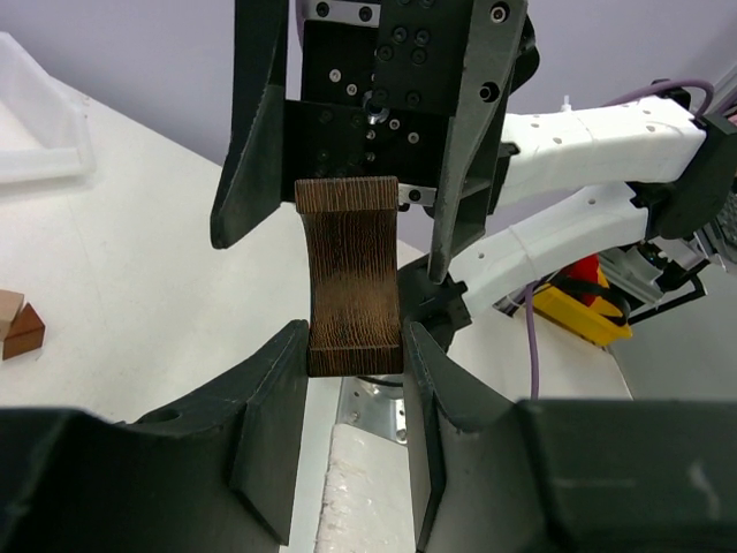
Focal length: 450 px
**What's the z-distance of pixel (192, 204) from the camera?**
That's 0.611 metres.

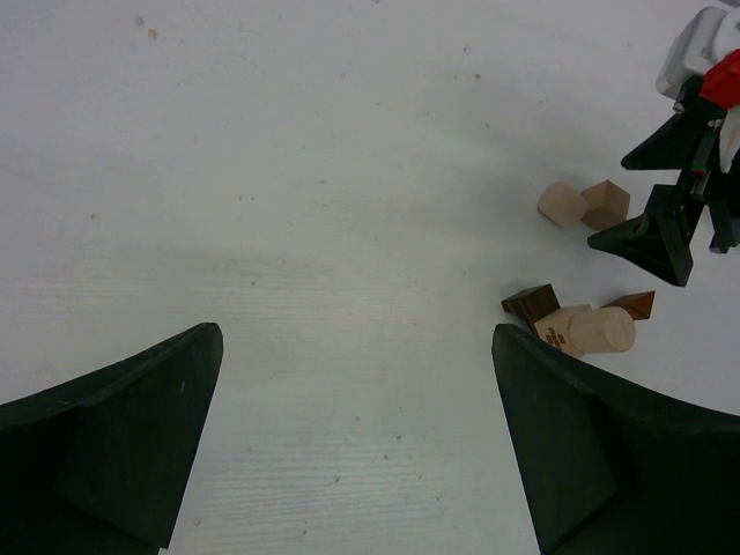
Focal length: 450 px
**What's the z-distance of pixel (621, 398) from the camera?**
That's 0.080 metres.

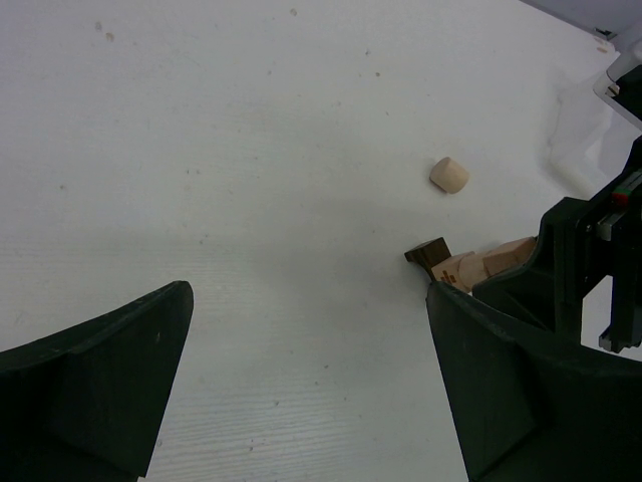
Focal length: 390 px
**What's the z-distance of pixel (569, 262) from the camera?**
That's 0.203 metres.

